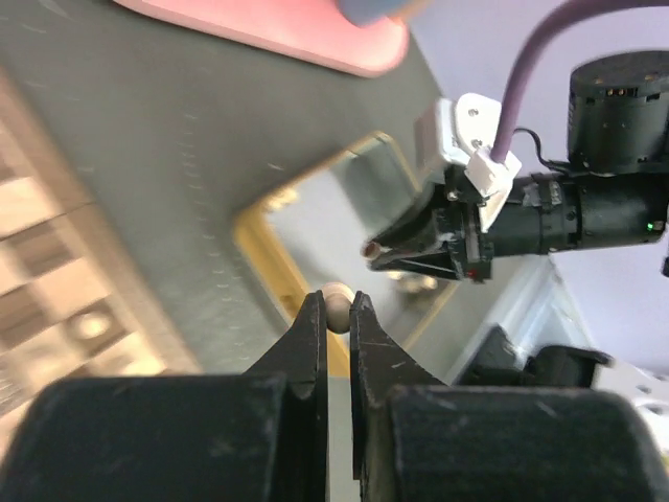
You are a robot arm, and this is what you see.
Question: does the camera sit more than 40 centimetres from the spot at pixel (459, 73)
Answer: Yes.

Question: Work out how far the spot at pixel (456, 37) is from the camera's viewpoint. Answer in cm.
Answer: 58.8

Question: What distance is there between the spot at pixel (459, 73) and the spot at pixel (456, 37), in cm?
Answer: 5.1

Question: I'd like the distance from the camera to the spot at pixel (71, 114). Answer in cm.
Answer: 29.4

